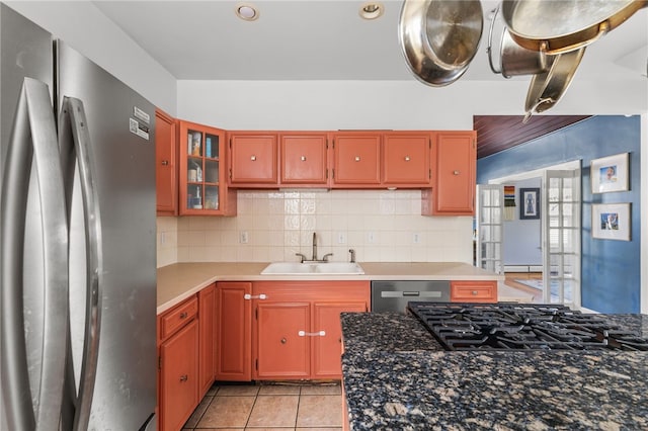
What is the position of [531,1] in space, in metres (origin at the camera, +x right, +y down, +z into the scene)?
(0.48, -0.49, 0.71)

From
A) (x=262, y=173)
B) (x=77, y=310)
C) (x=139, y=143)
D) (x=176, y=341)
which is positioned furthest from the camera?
(x=262, y=173)

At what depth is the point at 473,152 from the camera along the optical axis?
2.65 meters

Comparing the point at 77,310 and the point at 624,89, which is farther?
the point at 624,89

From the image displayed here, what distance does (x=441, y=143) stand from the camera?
2.63m

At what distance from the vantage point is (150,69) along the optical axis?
2.46 m

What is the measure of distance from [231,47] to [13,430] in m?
2.43

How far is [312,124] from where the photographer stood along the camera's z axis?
2.89m

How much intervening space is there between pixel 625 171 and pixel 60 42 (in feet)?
15.3

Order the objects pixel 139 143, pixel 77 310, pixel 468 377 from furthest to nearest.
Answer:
pixel 139 143 > pixel 77 310 > pixel 468 377

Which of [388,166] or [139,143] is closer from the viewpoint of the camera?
[139,143]

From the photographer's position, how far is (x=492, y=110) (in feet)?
9.45

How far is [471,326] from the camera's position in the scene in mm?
1021

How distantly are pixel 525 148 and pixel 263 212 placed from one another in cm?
453

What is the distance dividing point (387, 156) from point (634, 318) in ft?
5.98

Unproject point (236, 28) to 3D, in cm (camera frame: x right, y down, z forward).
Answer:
(-60, -129, 214)

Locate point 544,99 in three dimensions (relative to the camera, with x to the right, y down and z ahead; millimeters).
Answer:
(764, -402, 1076)

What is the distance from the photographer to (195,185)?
2523 millimetres

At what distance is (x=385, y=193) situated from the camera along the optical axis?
2.91 meters

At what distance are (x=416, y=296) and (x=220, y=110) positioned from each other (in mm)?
2367

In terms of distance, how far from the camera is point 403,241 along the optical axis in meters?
2.91

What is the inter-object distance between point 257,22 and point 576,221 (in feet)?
14.9

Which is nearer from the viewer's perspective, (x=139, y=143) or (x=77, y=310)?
(x=77, y=310)
